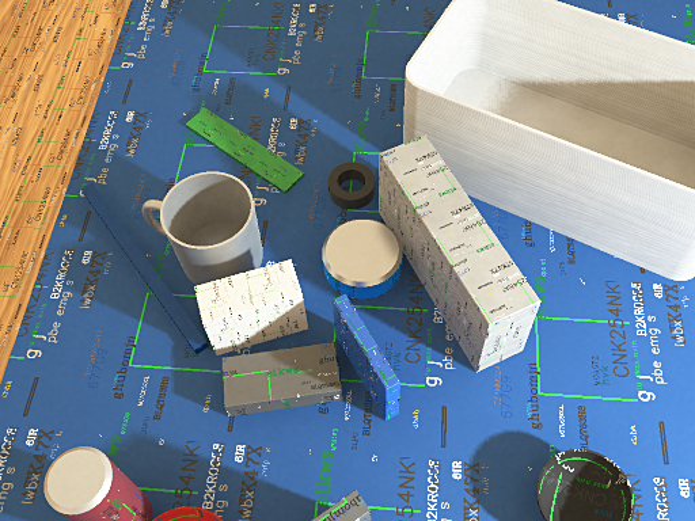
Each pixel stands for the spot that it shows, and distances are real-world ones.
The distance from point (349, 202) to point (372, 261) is 96 millimeters.
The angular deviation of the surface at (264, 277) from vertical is 90 degrees.
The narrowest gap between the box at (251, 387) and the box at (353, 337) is 8 millimeters.
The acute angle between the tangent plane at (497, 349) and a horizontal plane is 90 degrees.
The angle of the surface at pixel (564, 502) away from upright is 87 degrees.
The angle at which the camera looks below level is 59 degrees.
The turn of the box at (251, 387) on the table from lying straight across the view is 8 degrees.
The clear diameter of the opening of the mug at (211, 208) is 89 millimeters.
